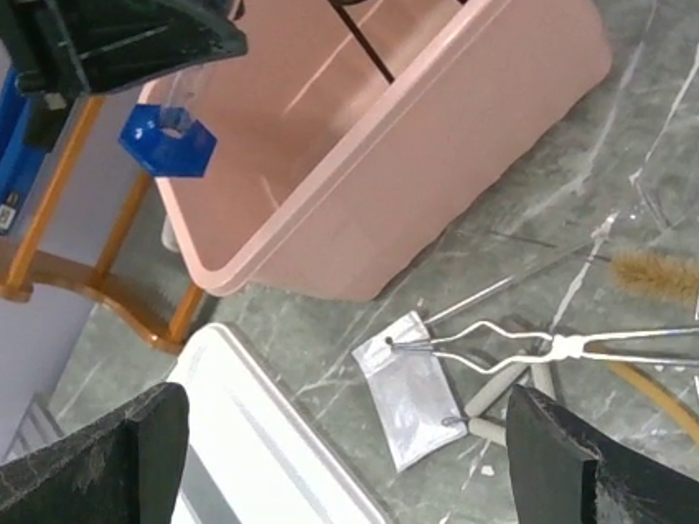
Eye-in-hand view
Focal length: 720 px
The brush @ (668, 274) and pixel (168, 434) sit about 33.1 cm from each other.
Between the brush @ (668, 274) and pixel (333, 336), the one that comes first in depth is the brush @ (668, 274).
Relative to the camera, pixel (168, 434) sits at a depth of 14.5 cm.
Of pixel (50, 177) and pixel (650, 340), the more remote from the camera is pixel (50, 177).
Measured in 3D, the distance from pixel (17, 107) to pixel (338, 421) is 37.1 cm.
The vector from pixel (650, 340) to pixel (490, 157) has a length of 15.2 cm.
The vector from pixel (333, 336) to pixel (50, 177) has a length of 26.3 cm.
